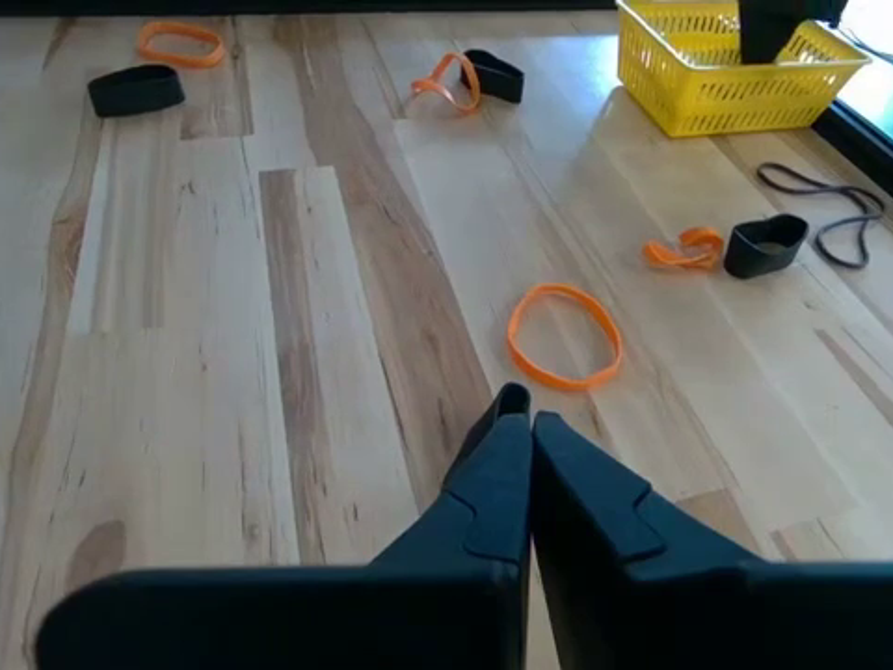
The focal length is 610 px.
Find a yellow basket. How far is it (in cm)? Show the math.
Pixel: (709, 95)
Opposite edges: (618, 67), (850, 75)
Size in the image = √((850 − 618)² + (75 − 67)²) = 232 px
True size ≈ 16.1 cm
Depth = focal length × true size / size in the image = 610 × 16.1 / 232 = 42.3 cm
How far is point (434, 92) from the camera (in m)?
0.434
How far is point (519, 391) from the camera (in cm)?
24.6
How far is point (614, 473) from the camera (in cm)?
7.9
